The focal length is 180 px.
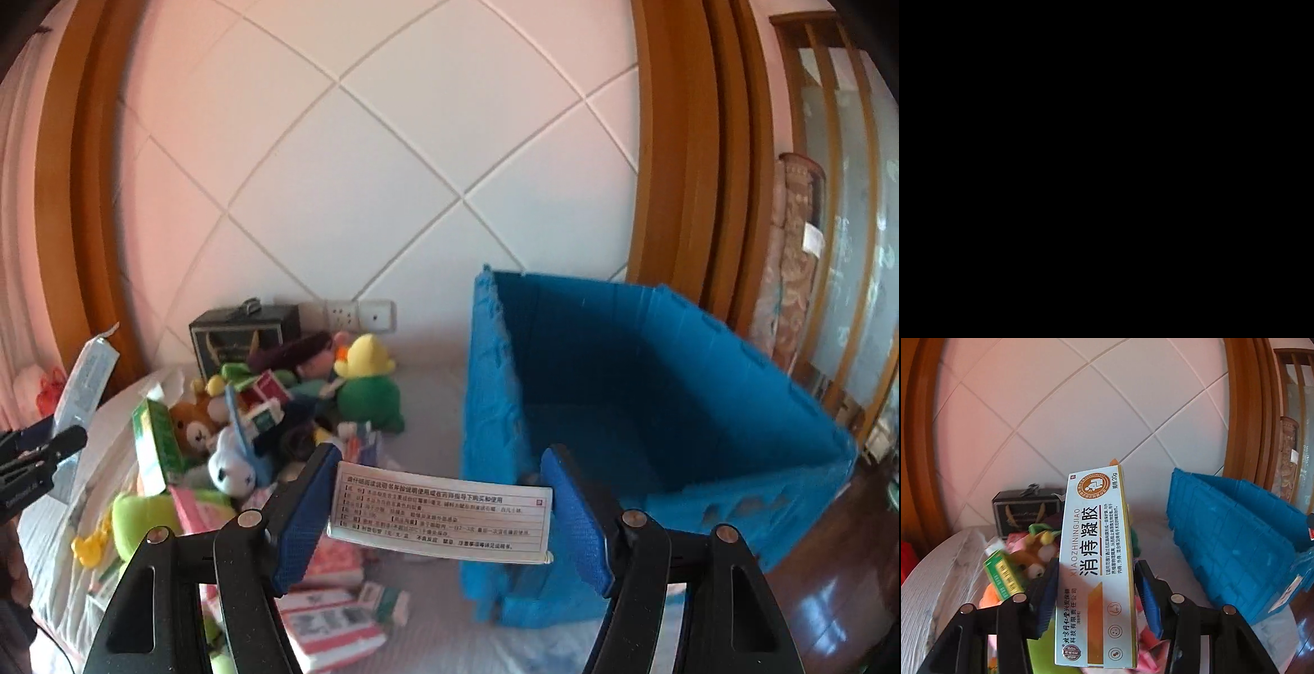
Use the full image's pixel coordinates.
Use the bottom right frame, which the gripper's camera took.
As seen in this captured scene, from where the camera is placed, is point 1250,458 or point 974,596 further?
point 1250,458

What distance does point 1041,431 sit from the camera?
2.225 feet

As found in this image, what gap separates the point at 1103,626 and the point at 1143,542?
68.2 centimetres

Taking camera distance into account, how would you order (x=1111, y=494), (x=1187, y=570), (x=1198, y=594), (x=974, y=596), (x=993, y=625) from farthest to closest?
(x=1187, y=570), (x=1198, y=594), (x=974, y=596), (x=1111, y=494), (x=993, y=625)

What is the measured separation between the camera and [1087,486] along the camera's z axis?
0.149 metres

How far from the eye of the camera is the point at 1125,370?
640 millimetres

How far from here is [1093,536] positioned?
117 millimetres

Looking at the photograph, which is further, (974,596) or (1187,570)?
(1187,570)

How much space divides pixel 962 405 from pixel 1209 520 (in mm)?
1030

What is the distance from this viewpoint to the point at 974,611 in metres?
0.057

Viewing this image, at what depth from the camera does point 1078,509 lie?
0.446 feet

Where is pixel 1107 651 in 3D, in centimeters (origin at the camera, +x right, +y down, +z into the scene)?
(0.1, 7.5, 7.4)

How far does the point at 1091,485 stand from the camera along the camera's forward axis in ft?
0.488

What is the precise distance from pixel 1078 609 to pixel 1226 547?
390mm

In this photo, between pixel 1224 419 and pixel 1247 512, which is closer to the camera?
pixel 1247 512

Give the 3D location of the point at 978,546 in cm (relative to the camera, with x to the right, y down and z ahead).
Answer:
(-52.2, 15.7, 60.0)

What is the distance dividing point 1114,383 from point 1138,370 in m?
0.134

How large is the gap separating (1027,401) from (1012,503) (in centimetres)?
42.4

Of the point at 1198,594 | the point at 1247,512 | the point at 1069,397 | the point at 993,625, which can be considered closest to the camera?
the point at 993,625

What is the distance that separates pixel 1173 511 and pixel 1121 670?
1.887 feet

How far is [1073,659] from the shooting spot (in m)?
0.073

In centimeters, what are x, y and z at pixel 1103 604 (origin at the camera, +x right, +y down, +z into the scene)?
(-0.1, 5.3, 9.0)

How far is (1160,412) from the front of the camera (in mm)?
743
